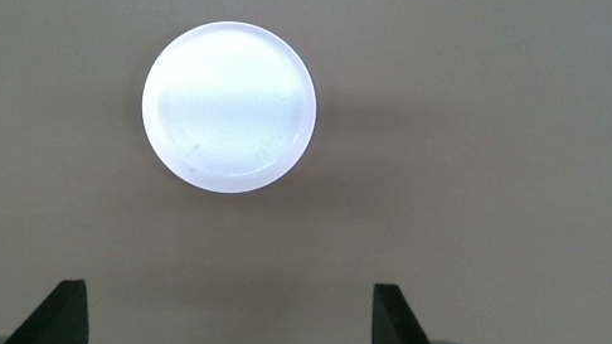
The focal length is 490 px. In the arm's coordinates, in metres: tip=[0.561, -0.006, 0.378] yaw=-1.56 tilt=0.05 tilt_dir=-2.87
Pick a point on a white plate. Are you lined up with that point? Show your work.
White plate: pixel (228, 106)
Going straight down, the gripper lands at: (248, 117)
Gap right in the picture ≈ -0.022 m
Gap up in the picture ≈ 0.012 m
Picture right, in the arm's axes = (cos(yaw), sin(yaw)) = (cos(-1.56), sin(-1.56)) = (0.011, -1.000)
Picture up, in the arm's axes = (-sin(yaw), cos(yaw)) = (1.000, 0.011)
Move = gap right × picture right + gap up × picture up = -0.022 × (0.011, -1.000) + 0.012 × (1.000, 0.011) = (0.012, 0.022) m
Target = tip + move = (0.561, -0.006) + (0.012, 0.022) = (0.573, 0.016) m
Distance to move = √(0.012² + 0.022²) = 0.025 m
Lined up (within 0.02 m)? 0.025 ≥ 0.02, so no
